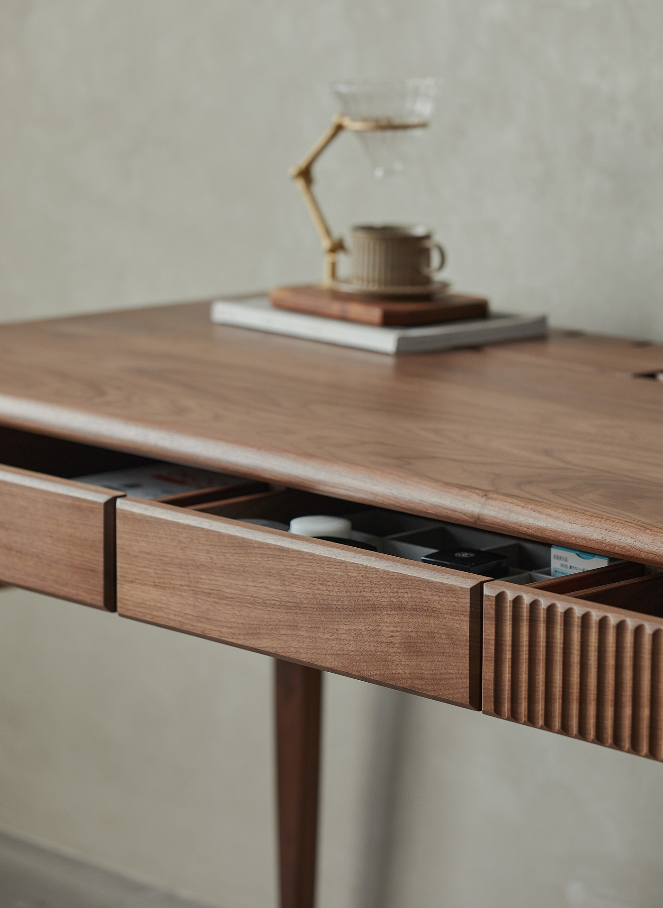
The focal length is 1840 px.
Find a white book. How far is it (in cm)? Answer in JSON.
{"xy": [373, 334], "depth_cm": 184.6}
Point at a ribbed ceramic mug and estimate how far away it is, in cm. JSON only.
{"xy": [393, 257], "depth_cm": 194.2}
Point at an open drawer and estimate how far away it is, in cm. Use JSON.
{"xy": [302, 590], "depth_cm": 135.7}
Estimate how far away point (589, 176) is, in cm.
212.6
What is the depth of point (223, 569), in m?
1.393
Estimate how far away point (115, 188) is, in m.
2.587
